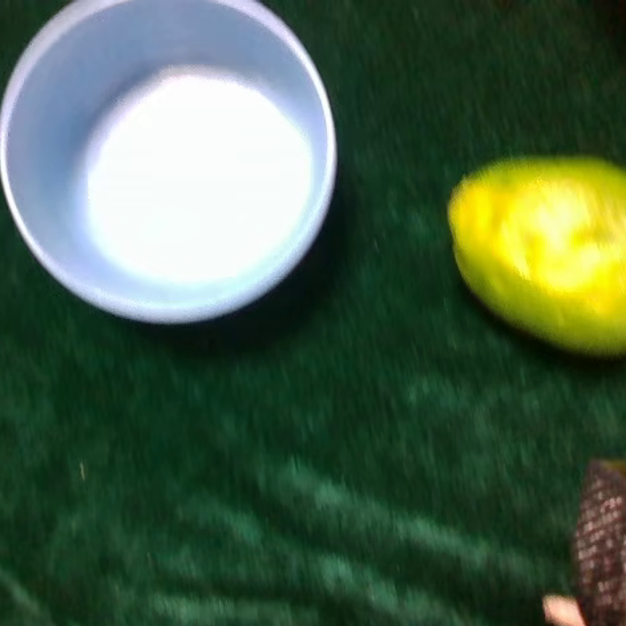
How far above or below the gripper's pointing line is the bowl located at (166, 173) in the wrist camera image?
0.8 cm up
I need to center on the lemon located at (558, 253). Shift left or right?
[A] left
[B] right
[B]
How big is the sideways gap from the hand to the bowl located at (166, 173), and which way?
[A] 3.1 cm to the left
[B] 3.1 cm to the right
[A]
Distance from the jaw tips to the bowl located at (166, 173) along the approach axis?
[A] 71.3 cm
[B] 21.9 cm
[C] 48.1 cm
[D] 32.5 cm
[B]
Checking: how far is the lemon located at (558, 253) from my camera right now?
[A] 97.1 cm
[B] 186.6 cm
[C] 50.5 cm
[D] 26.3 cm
[D]
